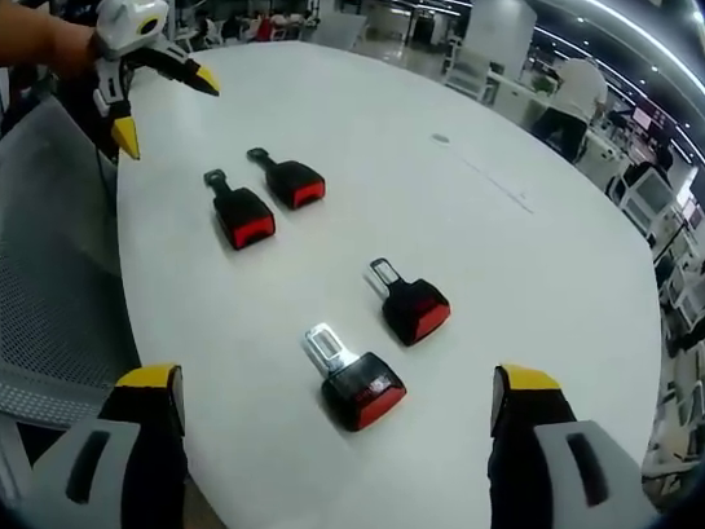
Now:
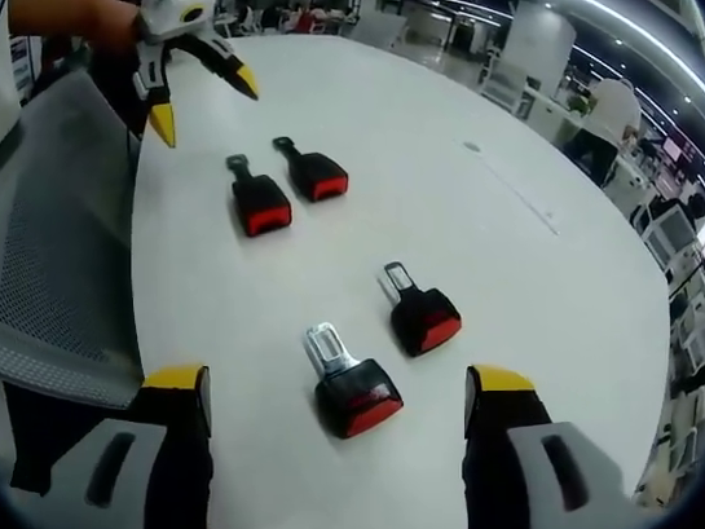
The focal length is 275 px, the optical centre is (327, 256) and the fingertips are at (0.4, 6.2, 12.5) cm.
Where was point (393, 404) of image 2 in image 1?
[397, 392]
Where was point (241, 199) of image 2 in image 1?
[223, 214]
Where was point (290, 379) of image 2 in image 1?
[293, 380]
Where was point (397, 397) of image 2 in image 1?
[400, 385]
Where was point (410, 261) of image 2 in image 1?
[394, 256]
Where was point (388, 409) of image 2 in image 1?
[393, 398]
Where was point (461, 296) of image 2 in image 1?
[447, 284]
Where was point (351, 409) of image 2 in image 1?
[357, 402]
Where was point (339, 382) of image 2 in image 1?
[343, 378]
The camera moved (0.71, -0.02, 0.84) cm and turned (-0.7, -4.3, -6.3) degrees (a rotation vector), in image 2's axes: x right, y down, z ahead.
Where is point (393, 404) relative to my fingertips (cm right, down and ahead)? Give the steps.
Same point in image 1: (397, 392)
Lens distortion: too large to triangulate
Depth by eye ≈ 16.6 cm
Right of the camera ≈ 4.6 cm
Down from the camera ≈ 10.2 cm
Offset = (right, down, depth) − fingertips = (4.6, 10.2, 16.6) − (0.4, 6.2, 12.5) = (4.2, 4.0, 4.1) cm
If I closed now, would that point be between the fingertips? no
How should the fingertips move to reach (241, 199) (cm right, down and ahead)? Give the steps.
Same point in image 1: (223, 214)
Lens distortion: too large to triangulate
Depth by eye ≈ 26.8 cm
Right of the camera ≈ -8.8 cm
Down from the camera ≈ -5.8 cm
Offset = (right, down, depth) − fingertips = (-8.8, -5.8, 26.8) − (0.4, 6.2, 12.5) = (-9.2, -12.0, 14.3) cm
If I closed now, would that point be between the fingertips? no
